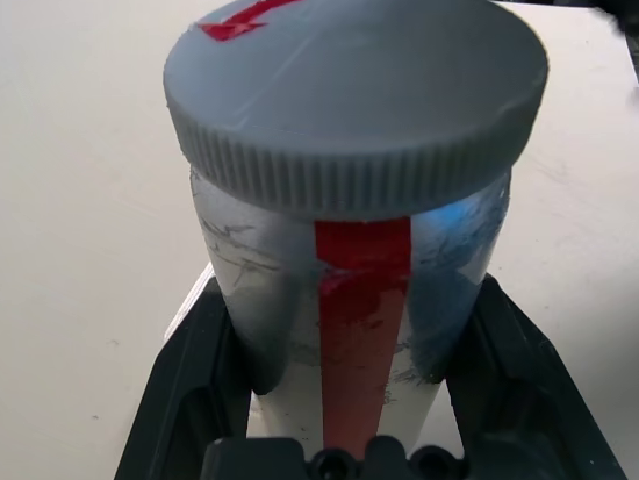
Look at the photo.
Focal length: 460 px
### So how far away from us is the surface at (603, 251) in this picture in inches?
12.2 inches

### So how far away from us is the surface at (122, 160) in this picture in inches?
14.0 inches

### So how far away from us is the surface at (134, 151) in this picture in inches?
14.4 inches

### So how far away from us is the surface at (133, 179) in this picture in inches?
13.4 inches

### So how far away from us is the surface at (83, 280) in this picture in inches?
10.6 inches

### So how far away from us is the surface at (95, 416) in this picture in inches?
8.3 inches

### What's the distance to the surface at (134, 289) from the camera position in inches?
10.5 inches

